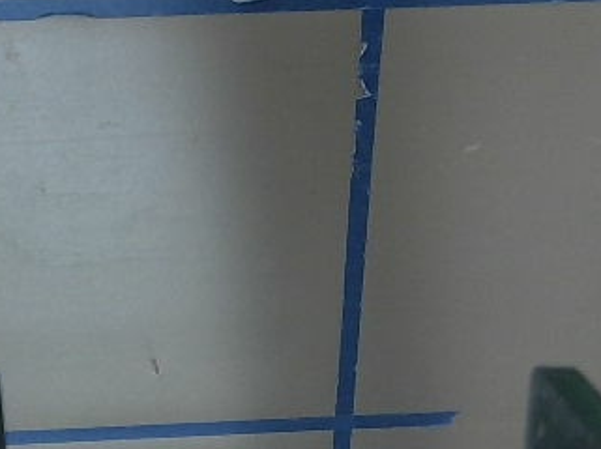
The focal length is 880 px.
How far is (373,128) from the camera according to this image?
40.6 cm

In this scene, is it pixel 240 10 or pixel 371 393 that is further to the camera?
pixel 371 393

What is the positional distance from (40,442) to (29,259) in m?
0.12

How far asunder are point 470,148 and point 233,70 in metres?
0.12

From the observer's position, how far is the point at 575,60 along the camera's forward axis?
0.41 meters

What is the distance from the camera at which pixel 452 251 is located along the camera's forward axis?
44.6cm

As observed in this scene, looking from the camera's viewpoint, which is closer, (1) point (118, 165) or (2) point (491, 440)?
(1) point (118, 165)

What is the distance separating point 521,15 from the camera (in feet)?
1.28

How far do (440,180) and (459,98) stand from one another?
0.04m

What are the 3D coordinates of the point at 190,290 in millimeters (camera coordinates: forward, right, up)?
(433, -55, -33)

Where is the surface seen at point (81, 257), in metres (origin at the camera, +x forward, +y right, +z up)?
(0.415, -0.105, -0.016)

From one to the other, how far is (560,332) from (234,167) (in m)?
0.20

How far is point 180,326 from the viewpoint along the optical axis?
1.455 feet

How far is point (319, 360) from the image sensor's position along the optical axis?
467 mm

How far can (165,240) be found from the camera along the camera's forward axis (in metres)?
0.42

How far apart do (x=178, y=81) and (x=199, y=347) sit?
145 mm

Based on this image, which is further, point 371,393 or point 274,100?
point 371,393

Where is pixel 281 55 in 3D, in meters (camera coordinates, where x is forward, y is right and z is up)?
(0.382, -0.008, 0.074)

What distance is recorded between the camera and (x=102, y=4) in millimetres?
359

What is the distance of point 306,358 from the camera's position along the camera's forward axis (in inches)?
18.30

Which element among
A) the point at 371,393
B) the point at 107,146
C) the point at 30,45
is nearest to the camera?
the point at 30,45

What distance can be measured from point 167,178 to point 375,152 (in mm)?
97

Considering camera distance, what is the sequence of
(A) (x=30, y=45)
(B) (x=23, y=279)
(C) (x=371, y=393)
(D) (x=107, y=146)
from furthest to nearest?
(C) (x=371, y=393), (B) (x=23, y=279), (D) (x=107, y=146), (A) (x=30, y=45)
